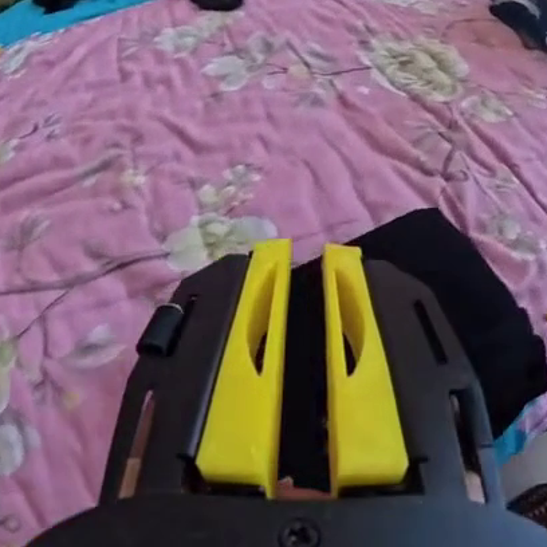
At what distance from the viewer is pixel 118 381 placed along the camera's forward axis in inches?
11.02

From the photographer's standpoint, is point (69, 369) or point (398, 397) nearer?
point (398, 397)

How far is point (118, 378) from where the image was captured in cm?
28.1

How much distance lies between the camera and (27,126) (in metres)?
0.43

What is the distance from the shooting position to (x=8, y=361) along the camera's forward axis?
0.913 ft

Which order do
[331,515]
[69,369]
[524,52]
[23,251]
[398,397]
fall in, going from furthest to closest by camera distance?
[524,52]
[23,251]
[69,369]
[398,397]
[331,515]

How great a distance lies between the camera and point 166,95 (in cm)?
44.2

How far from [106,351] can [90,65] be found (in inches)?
17.77

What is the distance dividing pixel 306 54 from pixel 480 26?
1.228ft

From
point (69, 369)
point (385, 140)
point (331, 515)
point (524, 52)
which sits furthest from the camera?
point (524, 52)

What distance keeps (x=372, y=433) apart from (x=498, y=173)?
1.343 feet

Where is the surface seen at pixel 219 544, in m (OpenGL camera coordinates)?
(-0.009, -0.041, -0.049)

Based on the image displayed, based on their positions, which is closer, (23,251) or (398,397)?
(398,397)

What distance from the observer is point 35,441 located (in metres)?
0.25

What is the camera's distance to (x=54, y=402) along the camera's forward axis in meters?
0.27

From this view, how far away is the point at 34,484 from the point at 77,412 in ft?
0.23

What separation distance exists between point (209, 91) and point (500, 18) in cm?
61.8

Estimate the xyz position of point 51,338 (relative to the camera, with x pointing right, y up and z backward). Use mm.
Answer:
(-188, -56, -291)

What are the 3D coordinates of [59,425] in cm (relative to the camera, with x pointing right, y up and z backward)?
(-16.8, -11.9, -26.1)

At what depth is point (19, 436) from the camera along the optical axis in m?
0.25

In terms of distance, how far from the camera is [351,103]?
0.44 metres

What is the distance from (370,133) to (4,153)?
46.4cm
